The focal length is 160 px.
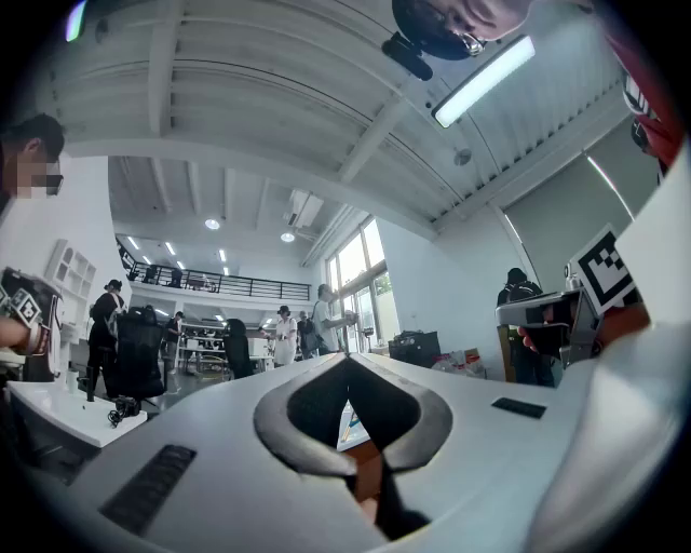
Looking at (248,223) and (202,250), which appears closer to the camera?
(202,250)

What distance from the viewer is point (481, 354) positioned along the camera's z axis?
76.60 inches

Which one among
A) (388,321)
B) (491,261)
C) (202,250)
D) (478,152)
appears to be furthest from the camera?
(202,250)

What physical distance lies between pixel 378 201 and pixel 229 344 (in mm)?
2401

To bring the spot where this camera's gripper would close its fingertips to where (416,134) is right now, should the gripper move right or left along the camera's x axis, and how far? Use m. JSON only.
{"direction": "right", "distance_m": 0.742}

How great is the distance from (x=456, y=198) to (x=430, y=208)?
0.469 metres

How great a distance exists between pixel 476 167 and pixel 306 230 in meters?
6.185

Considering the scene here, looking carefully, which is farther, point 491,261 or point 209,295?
point 209,295

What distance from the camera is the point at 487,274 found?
2050mm

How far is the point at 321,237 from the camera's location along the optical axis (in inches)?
246.97

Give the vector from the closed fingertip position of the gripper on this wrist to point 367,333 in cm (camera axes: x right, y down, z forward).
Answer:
(40.3, 108.3, 291.8)

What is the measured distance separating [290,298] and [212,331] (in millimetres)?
3605

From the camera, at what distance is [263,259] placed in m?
6.932

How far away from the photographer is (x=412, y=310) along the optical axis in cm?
314.4

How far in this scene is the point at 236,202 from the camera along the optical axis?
5.487m

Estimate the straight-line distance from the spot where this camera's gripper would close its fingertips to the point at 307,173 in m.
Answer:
1.783

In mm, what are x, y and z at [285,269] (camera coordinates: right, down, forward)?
(-2806, -207, 7363)

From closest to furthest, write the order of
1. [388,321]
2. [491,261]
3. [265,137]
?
[265,137], [491,261], [388,321]

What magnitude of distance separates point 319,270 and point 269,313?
3078 mm

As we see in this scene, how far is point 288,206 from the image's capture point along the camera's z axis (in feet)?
17.749

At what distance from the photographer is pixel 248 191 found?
17.115 ft

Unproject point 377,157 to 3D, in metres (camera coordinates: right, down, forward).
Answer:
(0.357, -1.337, 1.633)

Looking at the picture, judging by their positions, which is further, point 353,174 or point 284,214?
point 284,214

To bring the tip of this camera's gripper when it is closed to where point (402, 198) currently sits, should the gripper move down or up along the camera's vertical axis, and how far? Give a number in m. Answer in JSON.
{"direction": "up", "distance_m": 1.189}

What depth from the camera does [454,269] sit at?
2.529 m

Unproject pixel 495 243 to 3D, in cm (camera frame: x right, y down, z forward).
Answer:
(226.6, -46.3, 197.8)

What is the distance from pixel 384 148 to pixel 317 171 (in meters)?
0.788
